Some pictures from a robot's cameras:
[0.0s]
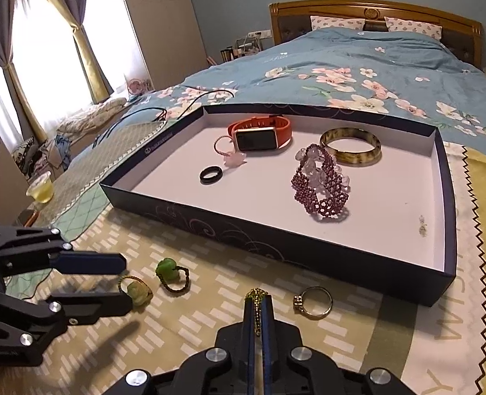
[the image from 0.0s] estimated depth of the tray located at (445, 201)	14 cm.
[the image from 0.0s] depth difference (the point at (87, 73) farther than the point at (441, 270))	184 cm.
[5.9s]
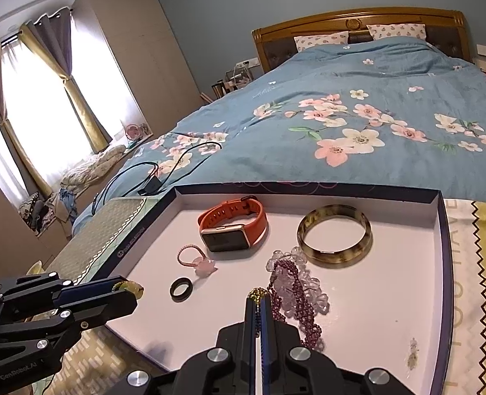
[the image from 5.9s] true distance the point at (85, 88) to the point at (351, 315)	281 cm.
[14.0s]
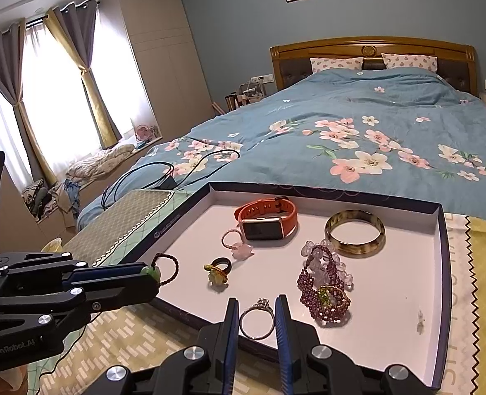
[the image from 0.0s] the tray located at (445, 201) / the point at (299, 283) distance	12 cm.
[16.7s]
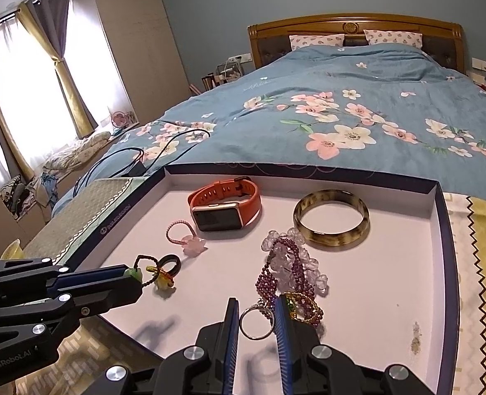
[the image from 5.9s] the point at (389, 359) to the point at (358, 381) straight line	7 cm.
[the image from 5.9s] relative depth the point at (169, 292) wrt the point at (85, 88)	-184 cm.
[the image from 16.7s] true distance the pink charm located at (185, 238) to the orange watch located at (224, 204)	4 cm.
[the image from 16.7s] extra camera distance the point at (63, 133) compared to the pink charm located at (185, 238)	179 cm.
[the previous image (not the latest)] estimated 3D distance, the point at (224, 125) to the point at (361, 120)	69 cm.
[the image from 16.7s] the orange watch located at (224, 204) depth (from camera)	21 cm.
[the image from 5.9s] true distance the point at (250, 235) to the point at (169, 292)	9 cm.
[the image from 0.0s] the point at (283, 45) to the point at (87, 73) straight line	183 cm.
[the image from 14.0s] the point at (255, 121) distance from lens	114 cm.
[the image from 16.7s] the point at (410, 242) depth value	16 cm.
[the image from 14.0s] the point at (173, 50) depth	239 cm.
